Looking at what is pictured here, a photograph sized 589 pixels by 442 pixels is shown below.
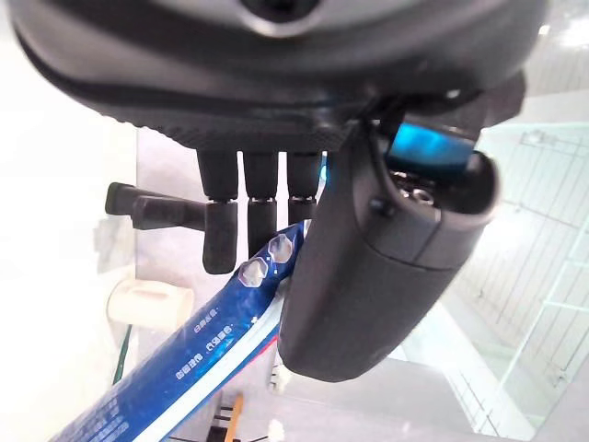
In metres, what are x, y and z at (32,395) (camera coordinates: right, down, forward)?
(-0.338, 0.214, 0.355)

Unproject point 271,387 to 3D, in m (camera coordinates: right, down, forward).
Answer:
(-0.048, 0.349, 0.619)

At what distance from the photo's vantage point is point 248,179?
0.140m

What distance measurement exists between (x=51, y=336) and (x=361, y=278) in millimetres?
515

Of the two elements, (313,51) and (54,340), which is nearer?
(313,51)

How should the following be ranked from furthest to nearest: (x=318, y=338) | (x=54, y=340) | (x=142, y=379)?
(x=54, y=340)
(x=142, y=379)
(x=318, y=338)

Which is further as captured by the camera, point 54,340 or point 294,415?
point 294,415

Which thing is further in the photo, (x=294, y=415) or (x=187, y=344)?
(x=294, y=415)

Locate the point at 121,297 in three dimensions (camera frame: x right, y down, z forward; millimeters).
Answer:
(-296, 116, 478)

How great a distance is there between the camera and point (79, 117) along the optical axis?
1.164 ft

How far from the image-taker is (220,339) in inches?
3.78

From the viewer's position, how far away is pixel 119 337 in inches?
21.71

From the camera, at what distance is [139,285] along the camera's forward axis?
48.5cm

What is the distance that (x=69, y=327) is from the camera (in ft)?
1.397

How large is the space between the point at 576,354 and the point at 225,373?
2.613 ft

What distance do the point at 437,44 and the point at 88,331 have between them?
58.9cm

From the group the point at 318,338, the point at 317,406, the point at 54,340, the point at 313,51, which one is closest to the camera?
the point at 313,51

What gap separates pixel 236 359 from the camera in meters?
0.098

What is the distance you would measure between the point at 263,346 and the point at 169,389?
0.034 meters

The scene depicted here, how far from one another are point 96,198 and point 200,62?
468mm

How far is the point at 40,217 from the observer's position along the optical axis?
0.377 metres

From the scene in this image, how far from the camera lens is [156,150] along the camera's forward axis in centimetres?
47.3

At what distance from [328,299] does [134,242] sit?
22.30 inches
